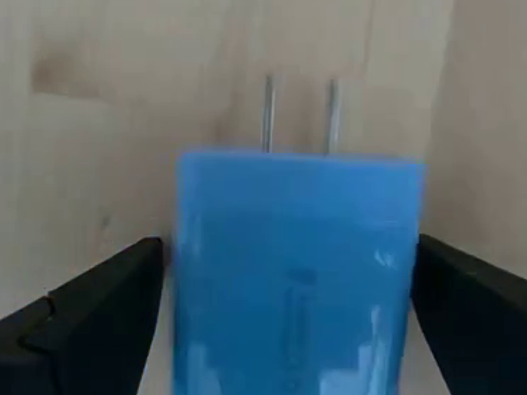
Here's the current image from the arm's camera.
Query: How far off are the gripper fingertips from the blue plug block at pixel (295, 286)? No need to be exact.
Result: 2 cm.
